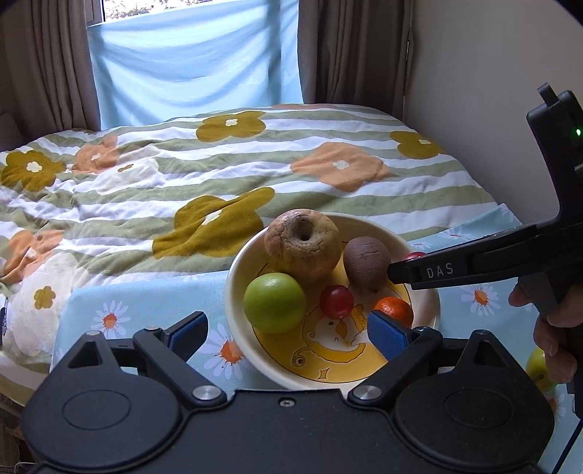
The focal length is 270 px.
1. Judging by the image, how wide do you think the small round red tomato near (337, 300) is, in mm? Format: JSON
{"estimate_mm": 31}
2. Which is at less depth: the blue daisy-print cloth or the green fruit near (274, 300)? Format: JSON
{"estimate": "green fruit"}
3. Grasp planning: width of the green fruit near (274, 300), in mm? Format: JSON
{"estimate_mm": 51}
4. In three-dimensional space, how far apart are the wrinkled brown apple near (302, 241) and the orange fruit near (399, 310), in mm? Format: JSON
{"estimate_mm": 105}
